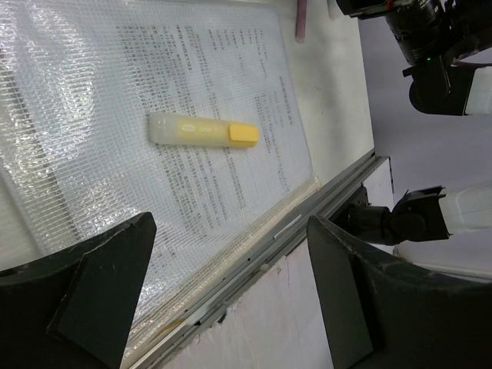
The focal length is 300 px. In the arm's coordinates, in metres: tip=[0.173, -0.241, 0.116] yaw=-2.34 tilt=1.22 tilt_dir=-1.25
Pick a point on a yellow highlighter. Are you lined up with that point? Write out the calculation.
Yellow highlighter: at (167, 128)
Where the gripper would land, going straight down: (124, 220)
Error right in the image ≈ 0.025 m
Error up in the image ≈ 0.069 m
Image right, in the arm's axes = (cos(yaw), sin(yaw)) = (cos(-2.34), sin(-2.34)) = (-0.696, -0.718)
Image up, in the arm's axes = (-sin(yaw), cos(yaw)) = (0.718, -0.696)
Move = error right * image right + error up * image up = 0.025 * (-0.696, -0.718) + 0.069 * (0.718, -0.696) = (0.032, -0.066) m
New position = tip + move = (0.173, -0.241) + (0.032, -0.066) = (0.205, -0.307) m
Length of the move = sqrt(0.032^2 + (-0.066)^2) = 0.073 m
Lined up (within 0.02 m)? 0.073 >= 0.02, so no
